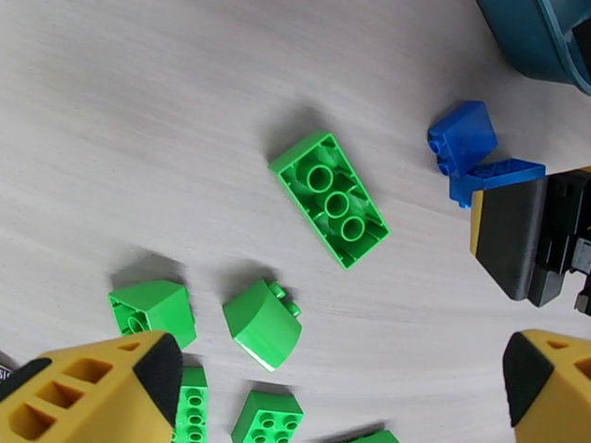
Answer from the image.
[INFO] remaining gripper advance to the long green brick @ (329, 198): 4.3 inches.
